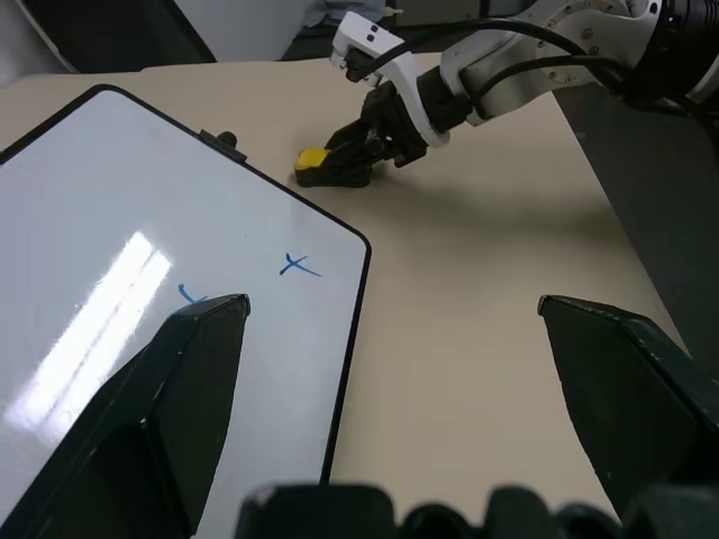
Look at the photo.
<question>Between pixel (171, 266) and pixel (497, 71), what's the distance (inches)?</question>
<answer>9.3 inches.</answer>
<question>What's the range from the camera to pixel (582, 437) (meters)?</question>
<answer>0.085 meters.</answer>
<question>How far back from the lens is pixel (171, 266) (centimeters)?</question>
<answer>22.6 centimeters.</answer>
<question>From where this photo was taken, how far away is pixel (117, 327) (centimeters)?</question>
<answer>19.5 centimeters.</answer>
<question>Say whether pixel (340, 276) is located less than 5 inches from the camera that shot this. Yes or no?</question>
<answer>No.</answer>
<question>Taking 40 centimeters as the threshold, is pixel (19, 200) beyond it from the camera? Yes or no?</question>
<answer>No.</answer>
